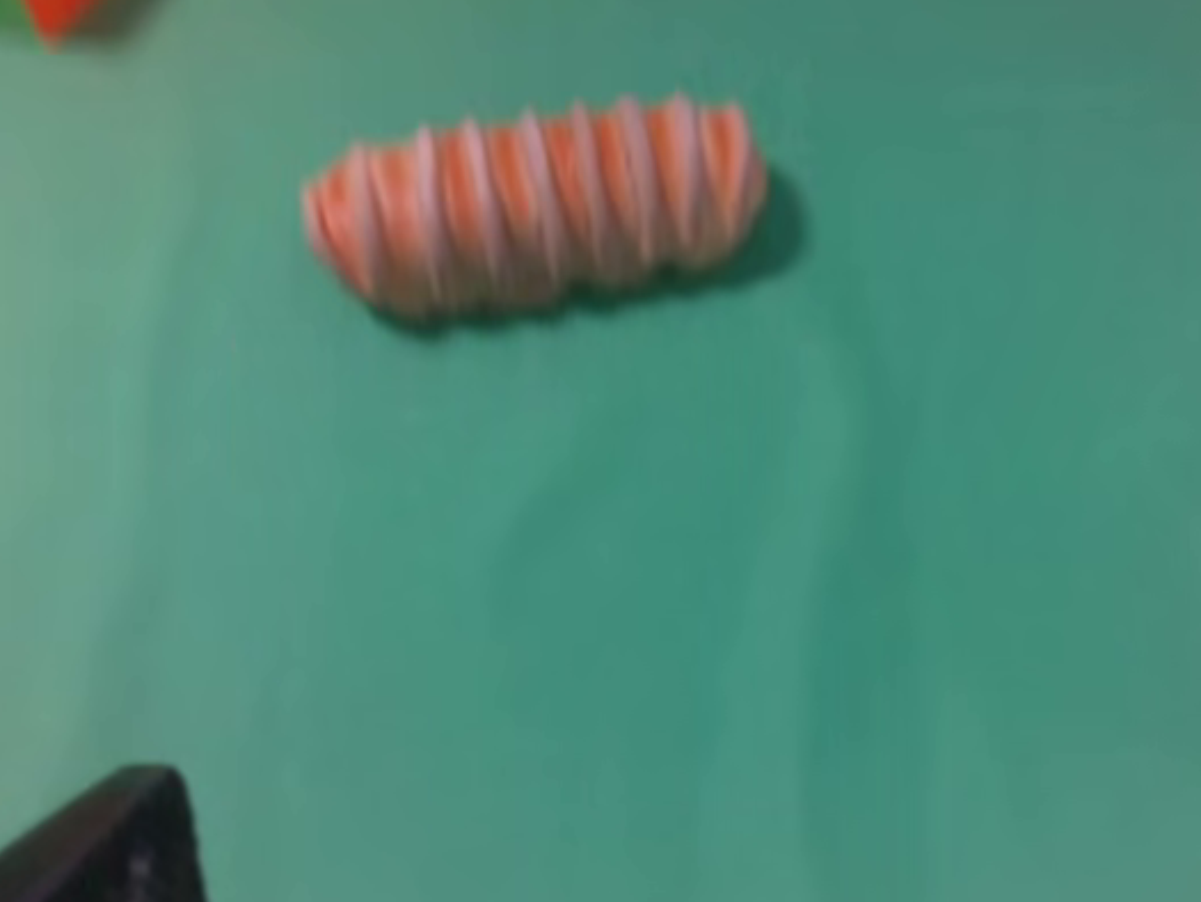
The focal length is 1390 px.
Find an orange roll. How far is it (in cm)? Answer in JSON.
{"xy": [534, 202], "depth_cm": 42.3}
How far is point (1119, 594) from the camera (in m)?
0.401
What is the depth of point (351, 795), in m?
0.363
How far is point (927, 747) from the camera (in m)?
0.374
